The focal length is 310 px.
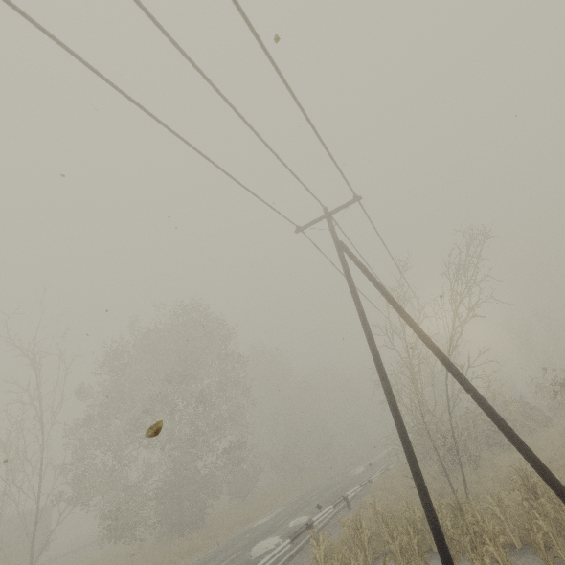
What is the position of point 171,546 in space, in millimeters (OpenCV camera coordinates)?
(-7698, 18372, 21821)

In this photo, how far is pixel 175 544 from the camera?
23.3 meters

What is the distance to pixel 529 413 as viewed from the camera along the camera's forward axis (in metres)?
24.1

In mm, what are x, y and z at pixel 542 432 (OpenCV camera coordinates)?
(18566, 10650, 21802)

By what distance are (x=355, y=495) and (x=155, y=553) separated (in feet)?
50.5

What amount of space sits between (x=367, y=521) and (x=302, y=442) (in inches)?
1130

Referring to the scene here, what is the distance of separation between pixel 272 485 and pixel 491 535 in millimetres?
34229

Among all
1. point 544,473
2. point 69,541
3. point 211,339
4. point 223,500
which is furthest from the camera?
point 69,541

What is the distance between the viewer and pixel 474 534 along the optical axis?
31.7ft

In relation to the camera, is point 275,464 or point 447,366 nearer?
point 447,366

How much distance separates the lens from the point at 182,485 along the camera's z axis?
25.6 meters

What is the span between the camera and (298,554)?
14.2 metres

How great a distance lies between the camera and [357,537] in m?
11.3

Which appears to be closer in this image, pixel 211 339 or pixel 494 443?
pixel 494 443

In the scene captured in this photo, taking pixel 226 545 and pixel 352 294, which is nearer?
pixel 352 294

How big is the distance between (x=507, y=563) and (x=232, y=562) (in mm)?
12641

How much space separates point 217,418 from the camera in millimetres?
28650

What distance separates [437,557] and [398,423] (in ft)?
20.1

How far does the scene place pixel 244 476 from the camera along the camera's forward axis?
3438cm

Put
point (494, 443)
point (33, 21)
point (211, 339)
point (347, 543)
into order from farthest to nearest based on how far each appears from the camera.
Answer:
point (211, 339)
point (494, 443)
point (347, 543)
point (33, 21)
